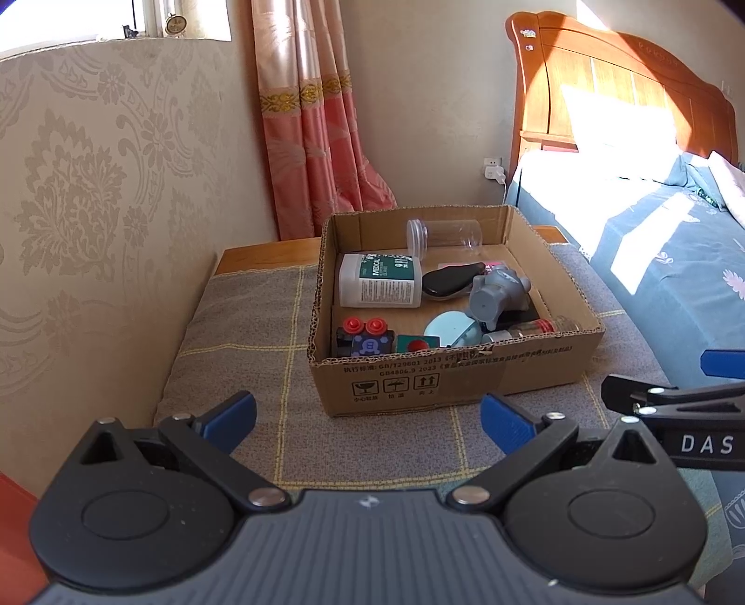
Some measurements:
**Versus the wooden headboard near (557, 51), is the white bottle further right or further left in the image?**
Left

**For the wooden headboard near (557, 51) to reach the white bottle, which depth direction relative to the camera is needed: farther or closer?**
Closer

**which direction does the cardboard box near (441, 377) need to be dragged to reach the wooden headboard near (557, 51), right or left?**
Right

